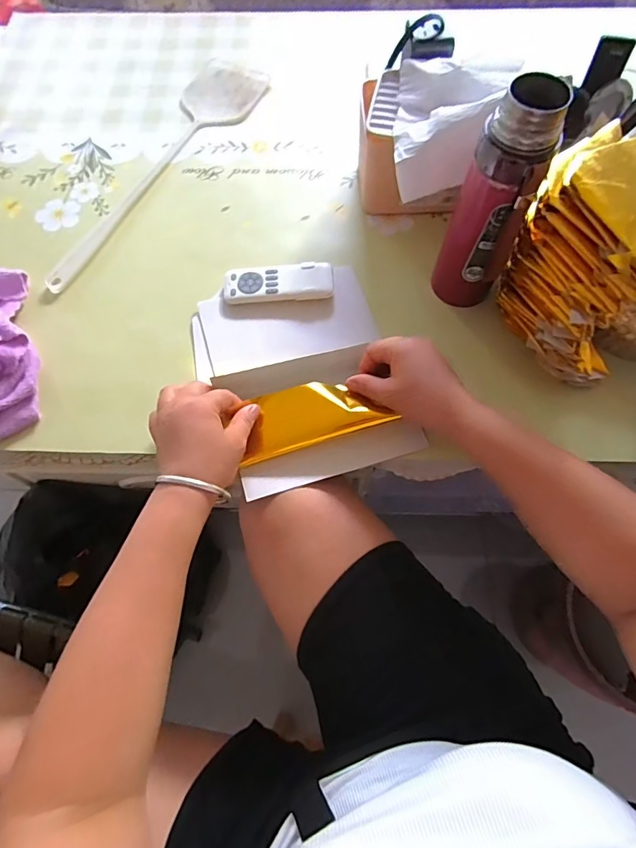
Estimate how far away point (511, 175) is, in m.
0.393
